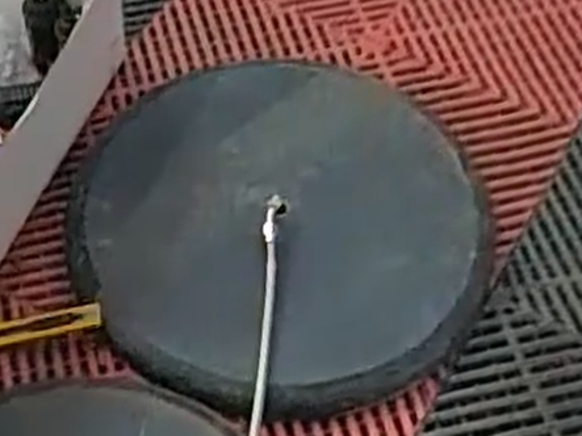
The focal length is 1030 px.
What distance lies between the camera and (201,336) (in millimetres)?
756

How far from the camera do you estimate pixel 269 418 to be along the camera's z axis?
2.451 ft

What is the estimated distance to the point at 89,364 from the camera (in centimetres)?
75.2

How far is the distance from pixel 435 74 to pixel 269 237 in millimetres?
271

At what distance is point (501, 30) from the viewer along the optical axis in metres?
0.999

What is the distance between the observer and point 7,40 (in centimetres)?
91.8

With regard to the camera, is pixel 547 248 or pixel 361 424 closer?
pixel 361 424

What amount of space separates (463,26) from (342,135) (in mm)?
200

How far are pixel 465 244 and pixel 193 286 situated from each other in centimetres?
22.3

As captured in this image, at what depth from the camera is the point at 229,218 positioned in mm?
819

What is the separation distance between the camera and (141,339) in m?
0.756

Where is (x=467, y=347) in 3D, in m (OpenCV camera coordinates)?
(0.132, 0.098, 0.798)

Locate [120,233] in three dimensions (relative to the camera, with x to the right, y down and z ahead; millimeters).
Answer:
(-135, 12, 805)

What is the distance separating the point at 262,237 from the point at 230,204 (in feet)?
0.160

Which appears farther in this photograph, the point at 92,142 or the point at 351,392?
the point at 92,142

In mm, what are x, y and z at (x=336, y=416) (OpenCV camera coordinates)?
(33, 145, 754)

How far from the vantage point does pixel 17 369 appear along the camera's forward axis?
750 millimetres

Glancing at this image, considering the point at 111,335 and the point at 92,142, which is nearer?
the point at 111,335

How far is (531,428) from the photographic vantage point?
77.0 cm

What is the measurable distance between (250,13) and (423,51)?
171 mm

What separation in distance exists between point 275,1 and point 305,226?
0.283 metres
